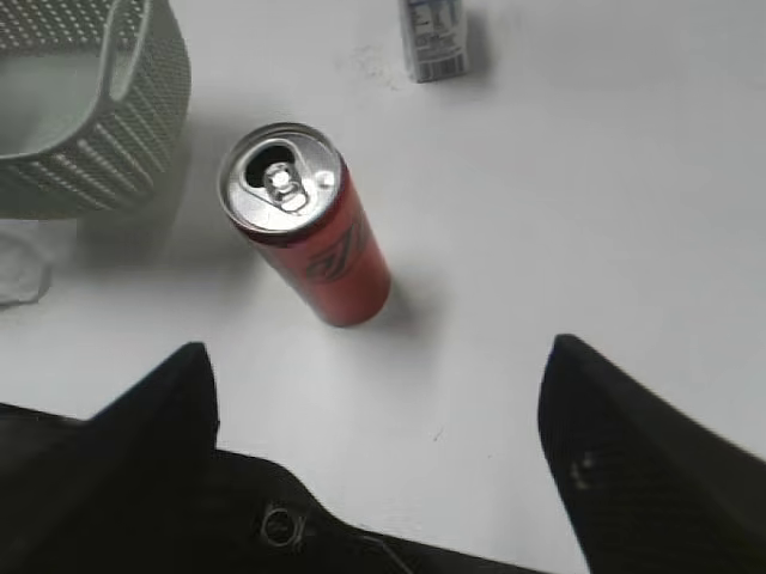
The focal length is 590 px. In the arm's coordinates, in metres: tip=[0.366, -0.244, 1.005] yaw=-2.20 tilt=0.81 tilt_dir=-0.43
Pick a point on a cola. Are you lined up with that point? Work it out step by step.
Cola: at (317, 226)
Where the gripper would land if it went straight down: (459, 453)
Error right in the image: about -0.049 m
Error up in the image: about 0.093 m
Image right, in the arm's axes = (cos(yaw), sin(yaw)) = (cos(-2.20), sin(-2.20)) = (-0.589, -0.808)
Image up, in the arm's axes = (-sin(yaw), cos(yaw)) = (0.808, -0.589)
Move = error right * image right + error up * image up = -0.049 * (-0.589, -0.808) + 0.093 * (0.808, -0.589) = (0.104, -0.015) m
Goal = tip + move = (0.366, -0.244) + (0.104, -0.015) = (0.470, -0.259) m
Distance to move = sqrt(0.104^2 + (-0.015)^2) = 0.105 m
Lined up (within 0.02 m)? 0.105 >= 0.02, so no
